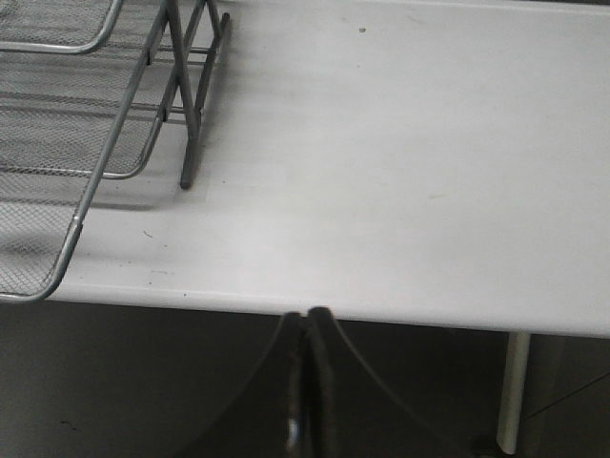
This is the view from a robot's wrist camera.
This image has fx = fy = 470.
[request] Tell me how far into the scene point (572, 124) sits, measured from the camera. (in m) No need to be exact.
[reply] 0.52
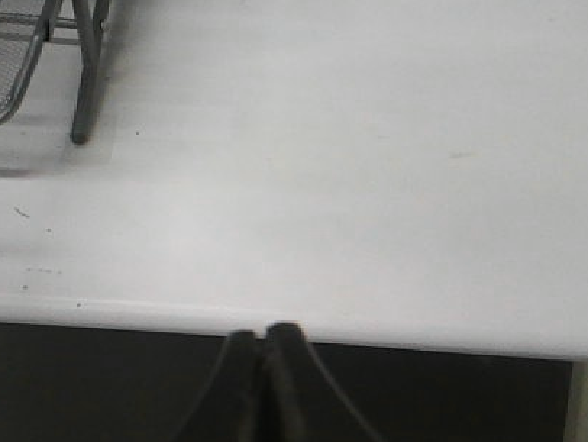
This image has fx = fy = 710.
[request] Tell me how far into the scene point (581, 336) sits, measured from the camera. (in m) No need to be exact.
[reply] 0.40
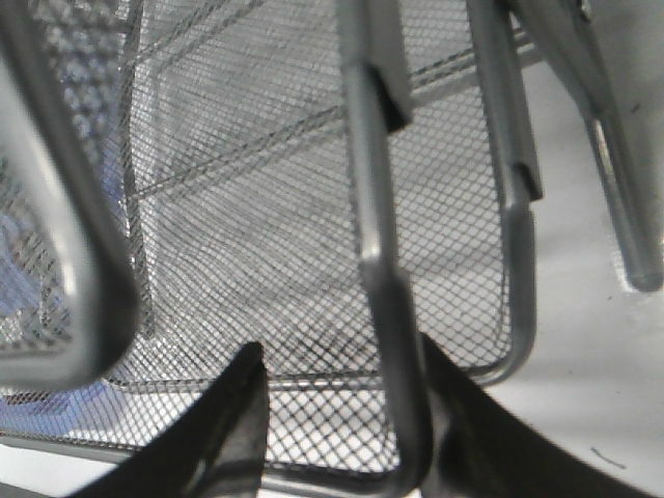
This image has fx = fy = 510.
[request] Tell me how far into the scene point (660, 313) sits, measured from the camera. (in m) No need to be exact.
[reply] 0.16
